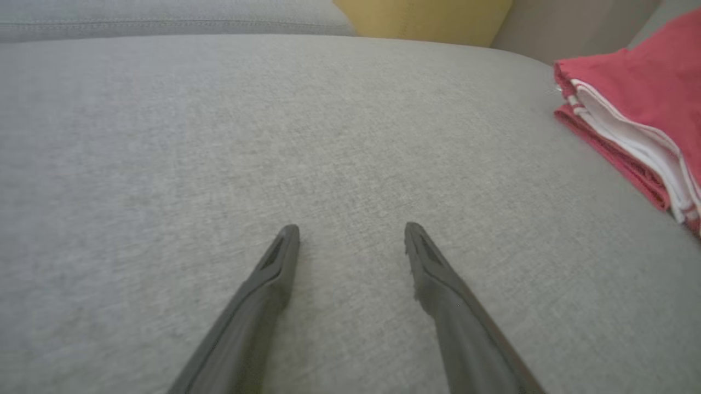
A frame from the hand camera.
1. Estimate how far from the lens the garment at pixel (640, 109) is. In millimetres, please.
206
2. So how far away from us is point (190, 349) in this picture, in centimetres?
7.6
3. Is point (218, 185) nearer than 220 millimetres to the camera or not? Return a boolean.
True
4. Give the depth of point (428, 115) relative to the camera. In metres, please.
0.191
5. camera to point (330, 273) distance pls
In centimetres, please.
10.0
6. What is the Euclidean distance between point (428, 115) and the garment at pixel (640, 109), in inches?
7.3
